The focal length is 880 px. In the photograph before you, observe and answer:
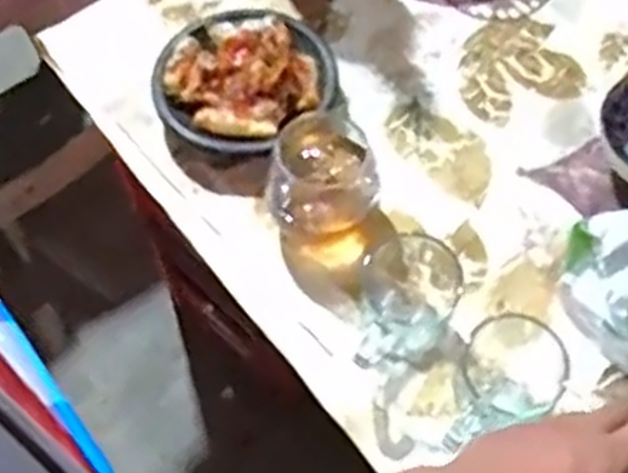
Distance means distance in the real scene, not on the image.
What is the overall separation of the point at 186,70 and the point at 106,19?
14.1 cm

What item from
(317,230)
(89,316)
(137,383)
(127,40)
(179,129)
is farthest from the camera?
(89,316)

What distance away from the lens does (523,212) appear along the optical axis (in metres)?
0.730

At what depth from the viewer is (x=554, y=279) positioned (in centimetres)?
69.9

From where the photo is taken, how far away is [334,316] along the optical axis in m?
0.694

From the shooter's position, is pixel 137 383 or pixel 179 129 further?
pixel 137 383

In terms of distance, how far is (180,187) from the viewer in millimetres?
753

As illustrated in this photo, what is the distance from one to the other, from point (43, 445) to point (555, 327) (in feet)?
1.351

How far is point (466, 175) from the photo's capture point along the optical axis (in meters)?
0.751

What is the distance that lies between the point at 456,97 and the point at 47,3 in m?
0.544

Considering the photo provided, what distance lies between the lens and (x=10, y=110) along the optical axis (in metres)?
1.367

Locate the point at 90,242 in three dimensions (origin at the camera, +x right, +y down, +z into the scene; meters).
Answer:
(-0.312, 0.008, 1.234)

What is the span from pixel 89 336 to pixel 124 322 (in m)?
0.057

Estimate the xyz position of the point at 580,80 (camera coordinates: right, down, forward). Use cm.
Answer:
(23.9, -14.0, 78.9)

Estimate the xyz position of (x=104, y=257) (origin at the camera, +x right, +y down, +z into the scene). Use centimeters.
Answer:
(-29.5, 3.0, 124.5)

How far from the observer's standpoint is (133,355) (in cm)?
117.1

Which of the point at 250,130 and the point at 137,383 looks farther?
the point at 137,383

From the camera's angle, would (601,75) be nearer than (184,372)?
Yes

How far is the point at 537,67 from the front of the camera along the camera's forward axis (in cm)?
79.7

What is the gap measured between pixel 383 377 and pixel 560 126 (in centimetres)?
27.6

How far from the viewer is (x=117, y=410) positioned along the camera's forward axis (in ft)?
3.810

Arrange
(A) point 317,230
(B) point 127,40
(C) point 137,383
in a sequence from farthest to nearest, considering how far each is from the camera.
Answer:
(C) point 137,383 → (B) point 127,40 → (A) point 317,230

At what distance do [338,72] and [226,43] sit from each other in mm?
102
